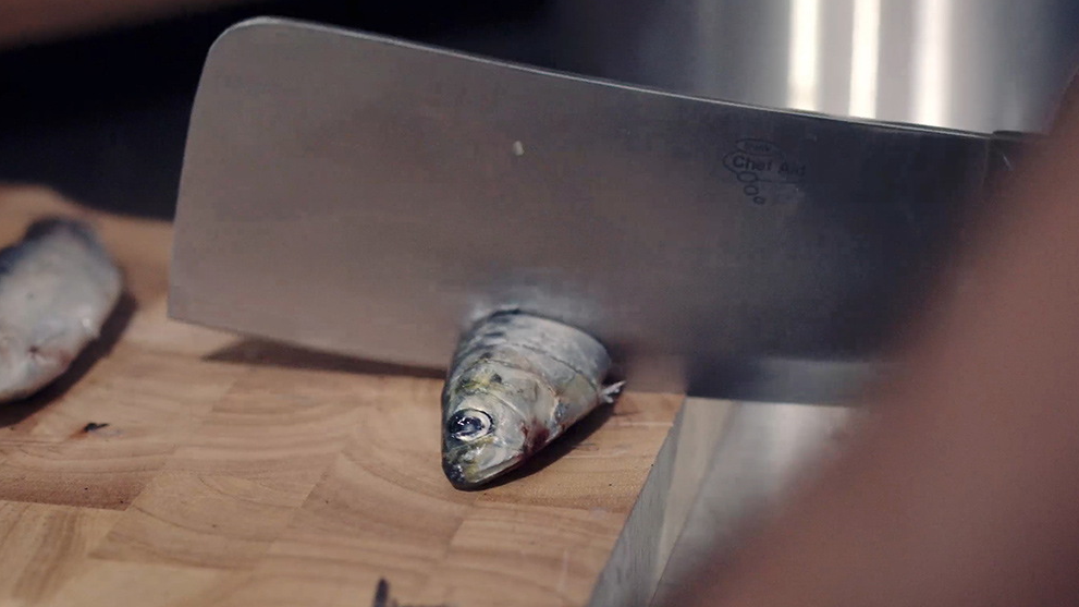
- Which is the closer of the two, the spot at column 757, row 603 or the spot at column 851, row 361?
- That's the spot at column 757, row 603.
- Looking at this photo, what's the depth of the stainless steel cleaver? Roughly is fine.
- It's about 47 centimeters away.
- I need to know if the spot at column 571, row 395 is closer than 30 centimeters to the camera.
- Nope
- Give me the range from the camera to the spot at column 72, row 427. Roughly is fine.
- Roughly 48 centimeters.
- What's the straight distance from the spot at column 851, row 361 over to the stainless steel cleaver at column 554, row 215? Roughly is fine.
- Around 8 centimeters.
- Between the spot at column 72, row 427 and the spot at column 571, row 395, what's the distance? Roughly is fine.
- About 13 centimeters, straight-line.
